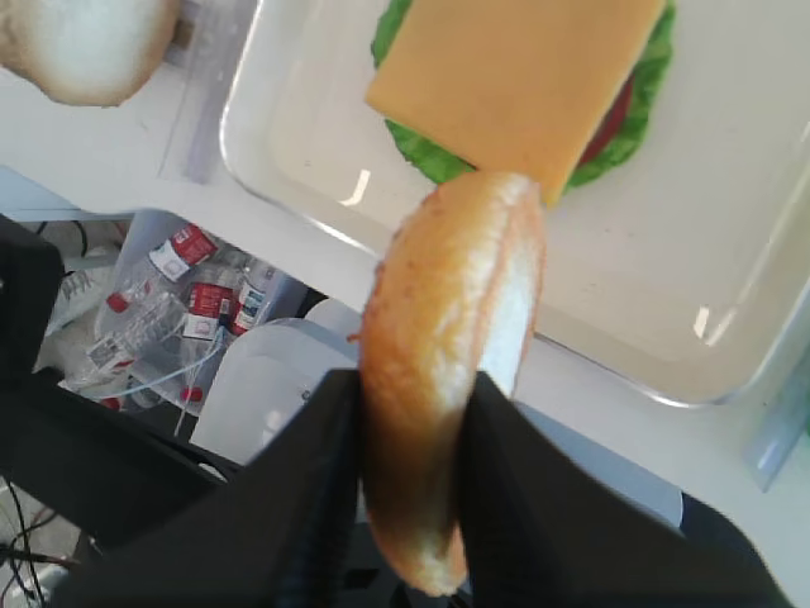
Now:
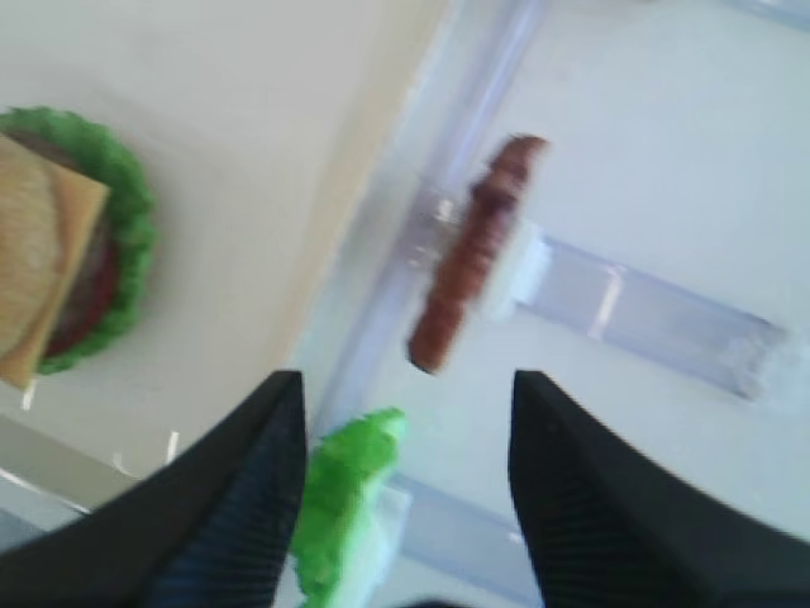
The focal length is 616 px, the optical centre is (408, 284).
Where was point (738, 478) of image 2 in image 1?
out of view
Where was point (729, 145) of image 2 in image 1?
out of view
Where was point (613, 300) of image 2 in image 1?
out of view
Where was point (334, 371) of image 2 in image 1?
out of view
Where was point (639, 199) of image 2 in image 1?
out of view
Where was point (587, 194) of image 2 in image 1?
out of view
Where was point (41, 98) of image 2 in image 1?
out of view
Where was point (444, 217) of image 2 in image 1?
out of view
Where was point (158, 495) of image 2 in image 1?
on the gripper
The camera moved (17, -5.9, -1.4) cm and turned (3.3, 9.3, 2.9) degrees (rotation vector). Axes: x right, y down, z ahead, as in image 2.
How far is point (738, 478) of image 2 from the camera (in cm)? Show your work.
Same point in image 1: out of view, so can't triangulate
Depth: about 26.4 cm
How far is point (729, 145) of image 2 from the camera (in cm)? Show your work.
Same point in image 1: out of view, so can't triangulate
Depth: about 25.2 cm
